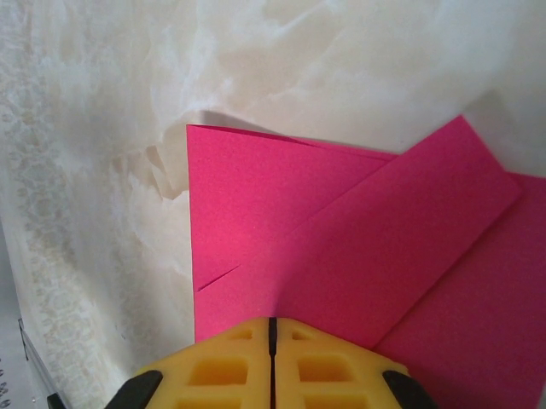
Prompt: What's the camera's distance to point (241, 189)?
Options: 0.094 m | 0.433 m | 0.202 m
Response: 0.094 m

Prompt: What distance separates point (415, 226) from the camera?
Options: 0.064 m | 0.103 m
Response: 0.064 m

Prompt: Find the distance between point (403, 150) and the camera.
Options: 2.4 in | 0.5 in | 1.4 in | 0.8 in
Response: 2.4 in

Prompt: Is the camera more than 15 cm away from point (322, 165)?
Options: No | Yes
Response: No

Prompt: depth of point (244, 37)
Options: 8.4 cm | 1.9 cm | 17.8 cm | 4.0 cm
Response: 8.4 cm

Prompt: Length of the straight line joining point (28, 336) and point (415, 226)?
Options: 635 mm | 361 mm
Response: 635 mm

